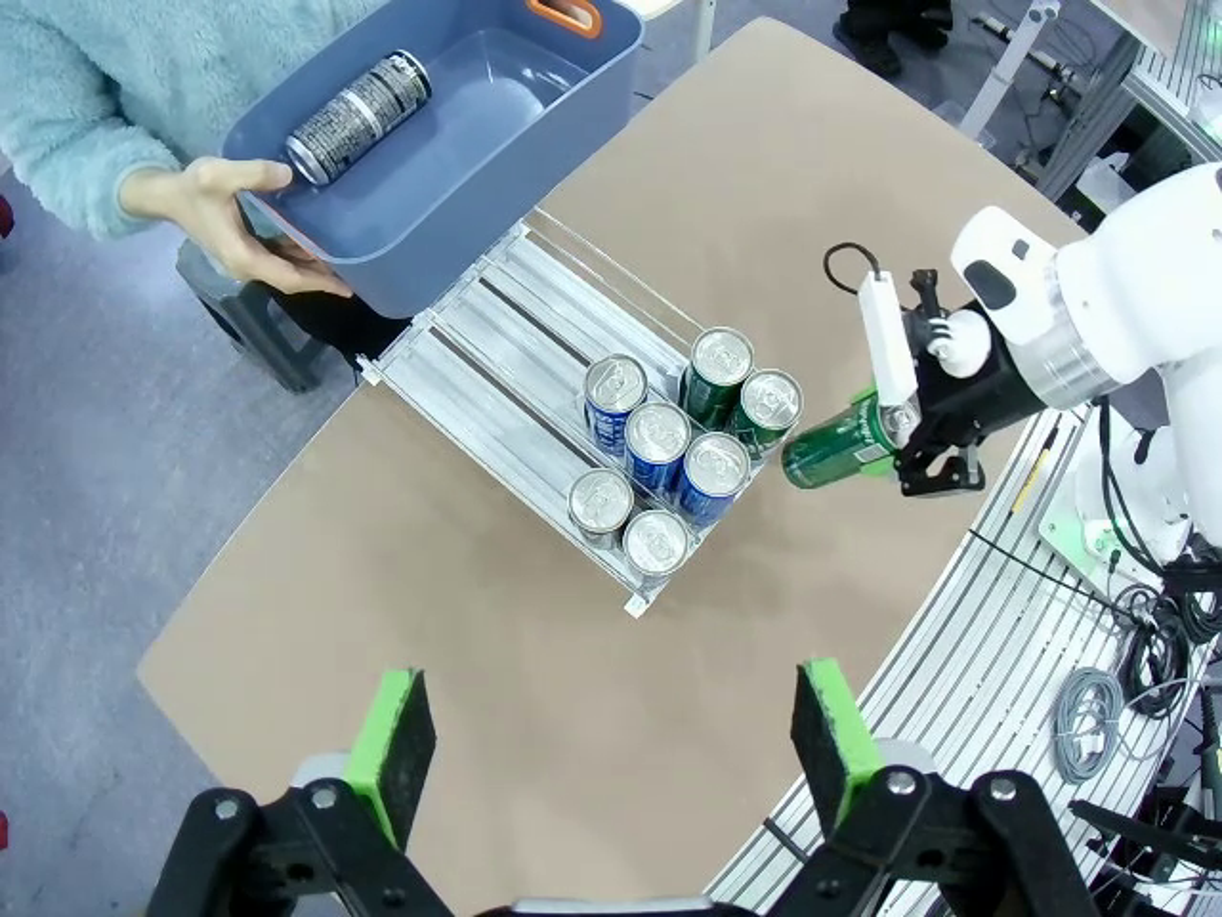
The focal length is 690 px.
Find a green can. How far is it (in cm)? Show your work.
Pixel: (722, 358)
Edges: (690, 366), (739, 388)
Size in the image = √((739 - 690)² + (388 - 366)²) = 54 px
Physical size ≈ 4.3 cm
Depth = focal length × physical size / size in the image = 690 × 4.3 / 54 = 54.9 cm
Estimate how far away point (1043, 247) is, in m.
0.330
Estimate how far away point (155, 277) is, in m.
1.731
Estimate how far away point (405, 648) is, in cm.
63.1
